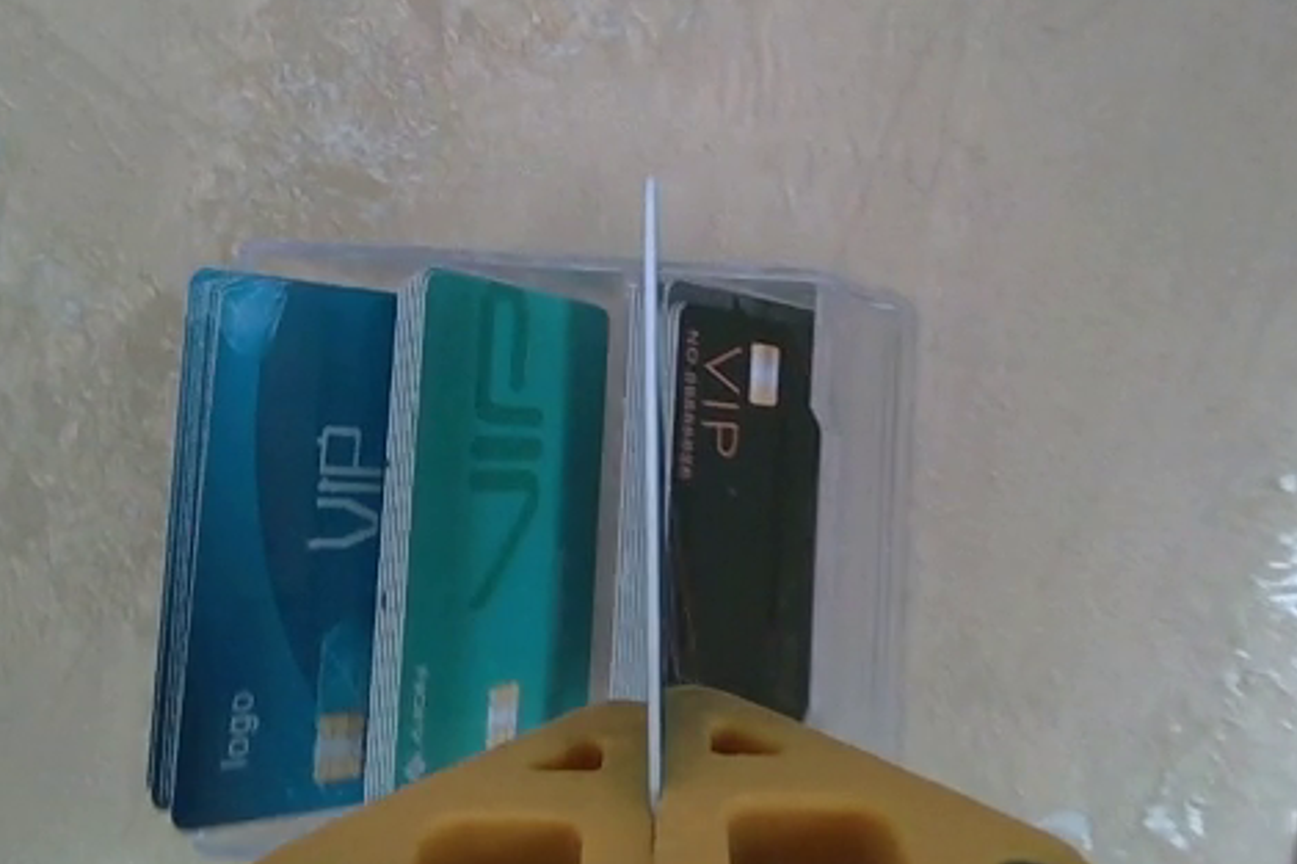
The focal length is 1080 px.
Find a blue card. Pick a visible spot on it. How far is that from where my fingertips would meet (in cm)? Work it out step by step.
Where the fingertips would meet: at (649, 739), depth: about 9.4 cm
Blue card: at (280, 456), depth: about 17.6 cm
Ahead = object depth - fingertip depth = 17.6 - 9.4 = 8.2 cm
Right of the fingertips: about -6.0 cm
Down from the fingertips: about -1.6 cm
Total distance = sqrt(ahead^2 + right^2 + down^2) = sqrt(8.2^2 + (-6.0)^2 + (-1.6)^2) = 10.3 cm
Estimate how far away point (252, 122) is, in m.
0.256
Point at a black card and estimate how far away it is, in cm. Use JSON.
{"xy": [740, 423], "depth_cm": 19.2}
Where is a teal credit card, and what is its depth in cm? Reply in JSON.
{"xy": [489, 547], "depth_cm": 18.3}
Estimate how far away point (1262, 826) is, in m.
0.206
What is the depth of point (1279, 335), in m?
0.213
